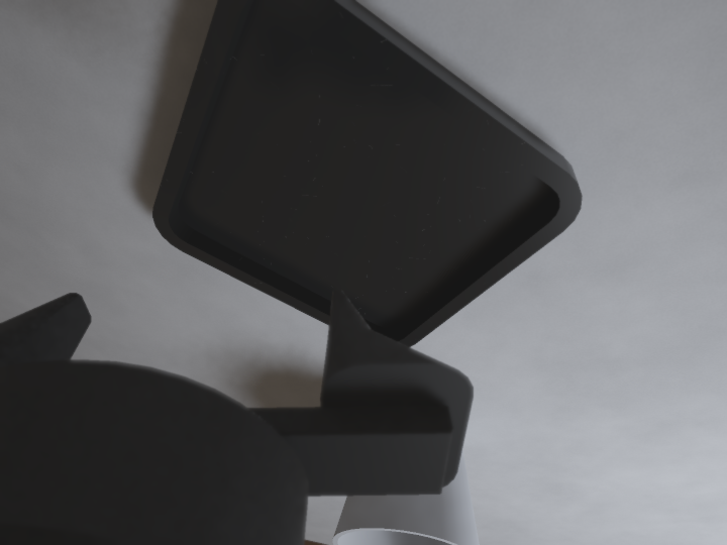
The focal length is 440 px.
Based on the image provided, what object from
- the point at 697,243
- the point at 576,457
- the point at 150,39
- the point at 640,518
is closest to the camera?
the point at 150,39

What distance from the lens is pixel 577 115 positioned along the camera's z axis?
14.5cm

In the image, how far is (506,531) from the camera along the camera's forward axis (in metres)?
0.422

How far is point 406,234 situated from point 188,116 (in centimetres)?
9.5

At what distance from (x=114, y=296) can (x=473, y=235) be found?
20.7cm

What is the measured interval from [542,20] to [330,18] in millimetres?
62

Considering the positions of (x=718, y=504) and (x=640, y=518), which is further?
(x=640, y=518)

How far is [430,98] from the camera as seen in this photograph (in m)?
0.137

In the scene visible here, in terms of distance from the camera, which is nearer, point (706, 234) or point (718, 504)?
point (706, 234)

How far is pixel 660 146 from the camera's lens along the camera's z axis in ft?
0.486

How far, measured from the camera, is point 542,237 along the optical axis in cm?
16.6

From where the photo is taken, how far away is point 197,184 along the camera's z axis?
0.609 feet

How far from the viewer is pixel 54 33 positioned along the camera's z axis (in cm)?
15.4

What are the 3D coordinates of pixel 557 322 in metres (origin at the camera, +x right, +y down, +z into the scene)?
(0.095, 0.025, 0.214)

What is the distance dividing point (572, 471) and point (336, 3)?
33.5cm

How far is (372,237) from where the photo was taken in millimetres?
191

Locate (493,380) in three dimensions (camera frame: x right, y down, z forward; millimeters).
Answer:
(76, 64, 256)
